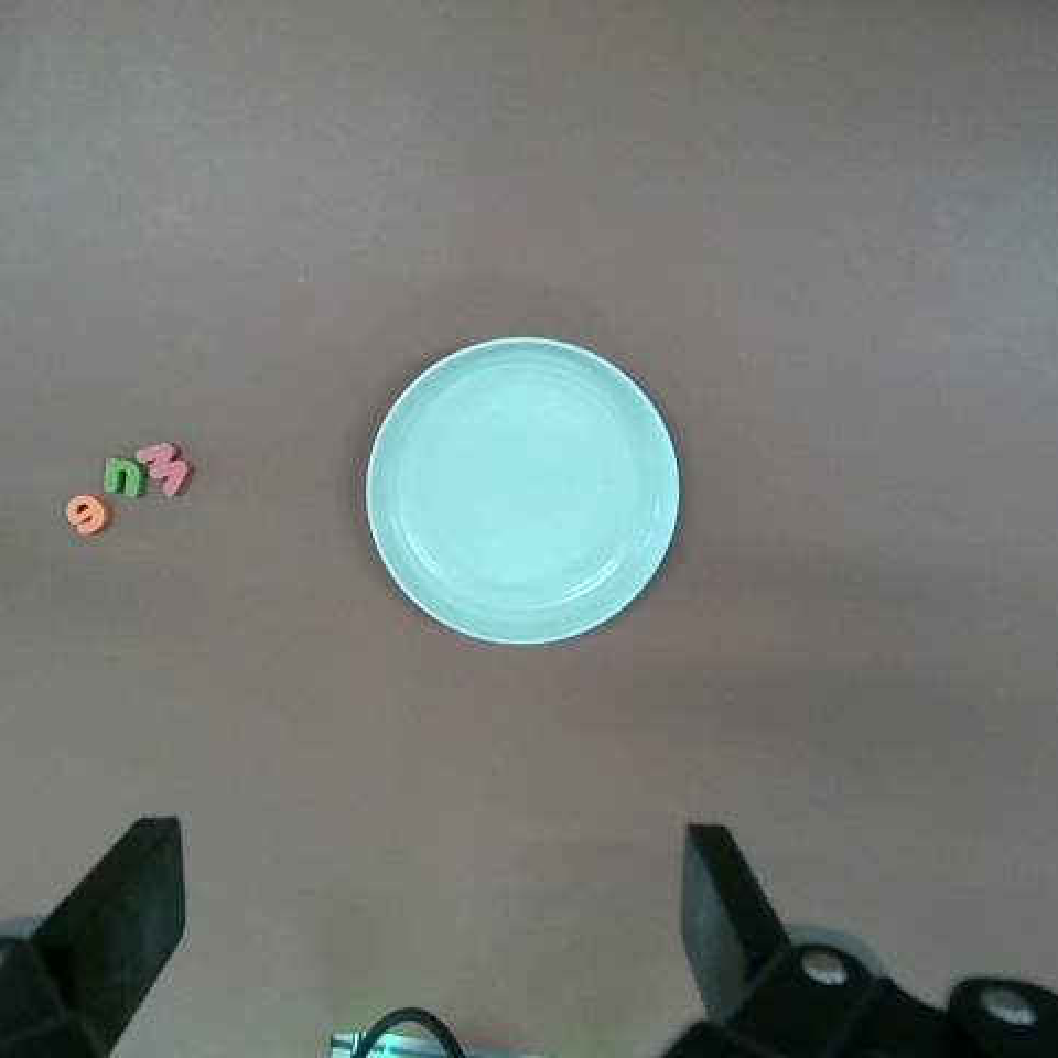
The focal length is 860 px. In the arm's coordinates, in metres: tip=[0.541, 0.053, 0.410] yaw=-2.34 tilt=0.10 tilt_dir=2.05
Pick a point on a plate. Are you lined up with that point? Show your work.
Plate: at (523, 463)
Where the gripper would land: (494, 491)
Offset right in the picture ≈ 0.019 m
Offset up in the picture ≈ 0.017 m
Picture right, in the arm's axes = (cos(yaw), sin(yaw)) = (cos(-2.34), sin(-2.34)) = (-0.696, -0.718)
Picture up, in the arm's axes = (-sin(yaw), cos(yaw)) = (0.718, -0.696)
Move = offset right * picture right + offset up * picture up = 0.019 * (-0.696, -0.718) + 0.017 * (0.718, -0.696) = (-0.001, -0.025) m
Goal = tip + move = (0.541, 0.053) + (-0.001, -0.025) = (0.540, 0.028) m
Length of the move = sqrt((-0.001)^2 + (-0.025)^2) = 0.025 m
Lined up (within 0.02 m)? 0.025 >= 0.02, so no
